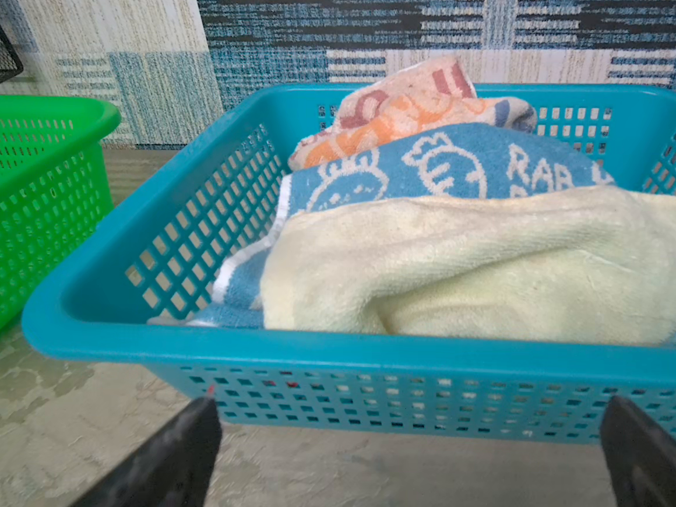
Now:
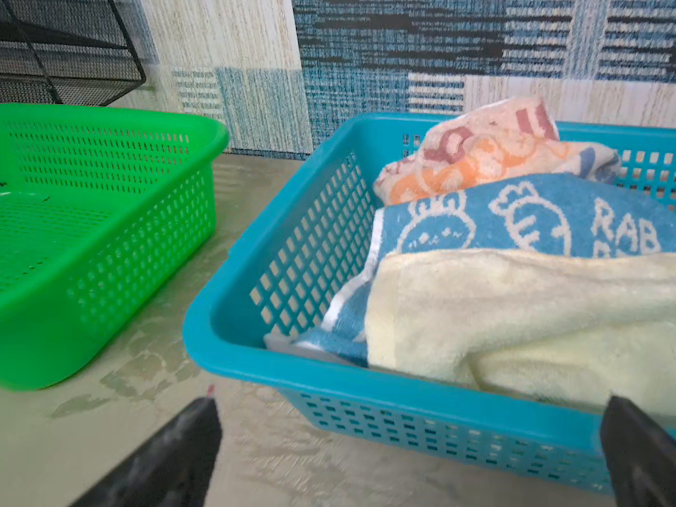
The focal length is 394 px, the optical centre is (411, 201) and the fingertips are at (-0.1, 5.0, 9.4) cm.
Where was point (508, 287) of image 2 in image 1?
[419, 231]
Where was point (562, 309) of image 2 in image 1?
[472, 242]
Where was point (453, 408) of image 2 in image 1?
[358, 357]
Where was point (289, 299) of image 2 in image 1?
[183, 281]
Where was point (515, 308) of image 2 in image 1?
[423, 245]
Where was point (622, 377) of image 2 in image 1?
[540, 310]
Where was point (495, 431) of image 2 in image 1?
[408, 377]
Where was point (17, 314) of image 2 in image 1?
out of view
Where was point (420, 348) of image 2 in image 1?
[320, 301]
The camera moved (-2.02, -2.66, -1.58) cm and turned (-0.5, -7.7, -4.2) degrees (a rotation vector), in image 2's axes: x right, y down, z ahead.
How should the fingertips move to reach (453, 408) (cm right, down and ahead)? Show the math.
Same point in image 1: (358, 357)
Lens distortion: small
With the camera's turn undone = (358, 357) rotated by (0.5, 7.7, 4.2) degrees = (400, 349)
Disparity in y = 349 - 408 = -59 px
Pixels from centre = 349 - 201 = 148 px
Depth = (focal length * move down - pixels from centre * move ahead) / disparity = (394 * (-2.66) - 148 * (-1.58)) / (-59) = (-1048.04 - (-233.84)) / (-59) = -814.2 / (-59) = 13.8 cm
Right of the camera ~ 1.5 cm
Down from the camera ~ 6.8 cm
Offset = (right, down, depth) - fingertips = (1.5, 6.8, 13.8) - (-0.1, 5.0, 9.4) = (1.6, 1.8, 4.4) cm
Would closing now pinch that exact spot? no
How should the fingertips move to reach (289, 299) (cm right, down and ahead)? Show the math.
Same point in image 1: (183, 281)
Lens distortion: small
With the camera's turn undone = (183, 281) rotated by (0.5, 7.7, 4.2) degrees = (245, 258)
Disparity in x = 245 - 289 = -44 px
Pixels from centre = 245 - 411 = -166 px
Depth = (focal length * move right - pixels from centre * move ahead) / disparity = (394 * (-2.02) - (-166) * (-1.58)) / (-44) = (-795.88 - 262.28) / (-44) = -1058.16 / (-44) = 24.0 cm
Right of the camera ~ -7.5 cm
Down from the camera ~ 5.7 cm
Offset = (right, down, depth) - fingertips = (-7.5, 5.7, 24.0) - (-0.1, 5.0, 9.4) = (-7.4, 0.7, 14.6) cm
Would closing now pinch that exact spot? no
